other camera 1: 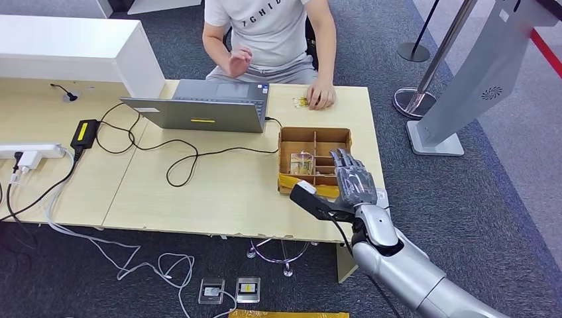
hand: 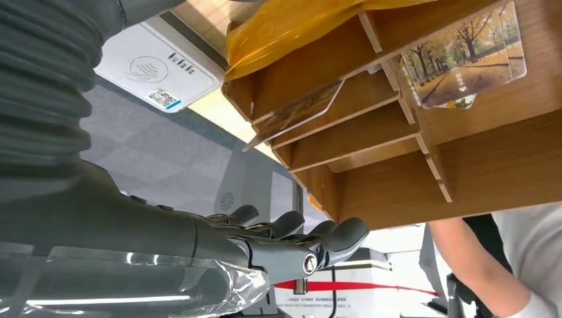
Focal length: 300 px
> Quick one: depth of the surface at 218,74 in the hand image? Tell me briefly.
247 mm.
